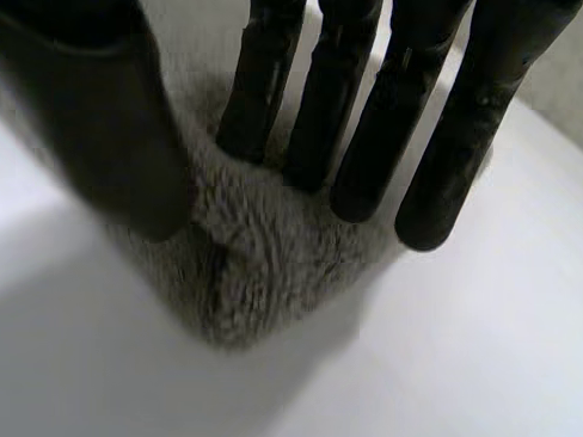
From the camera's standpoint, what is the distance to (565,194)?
0.41 meters

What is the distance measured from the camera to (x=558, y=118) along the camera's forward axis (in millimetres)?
588

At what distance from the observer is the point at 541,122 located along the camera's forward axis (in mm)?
579

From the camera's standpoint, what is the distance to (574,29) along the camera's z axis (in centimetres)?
55.0

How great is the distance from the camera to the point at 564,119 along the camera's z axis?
58.5 cm
